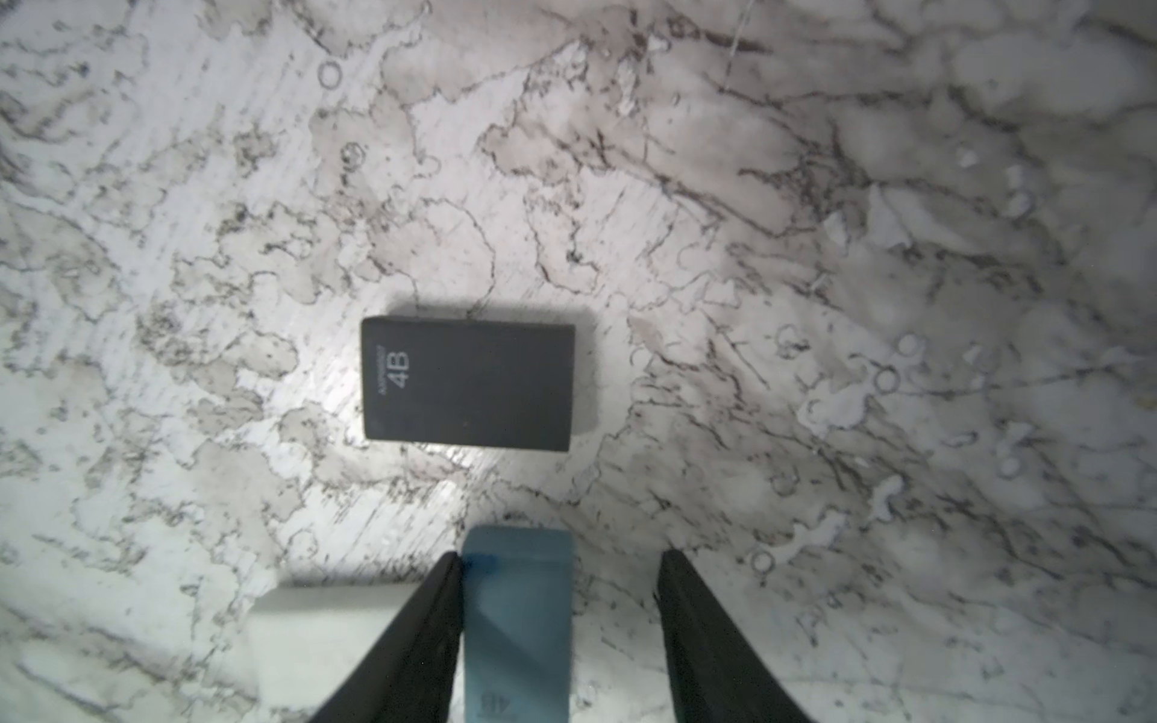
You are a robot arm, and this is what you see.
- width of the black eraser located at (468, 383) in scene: 2.7 cm
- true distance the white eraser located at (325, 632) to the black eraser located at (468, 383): 6.9 cm
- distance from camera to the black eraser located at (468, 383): 8.9 cm
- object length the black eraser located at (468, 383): 4.6 cm
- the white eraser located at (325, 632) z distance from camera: 9.9 cm
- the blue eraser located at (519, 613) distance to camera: 8.8 cm
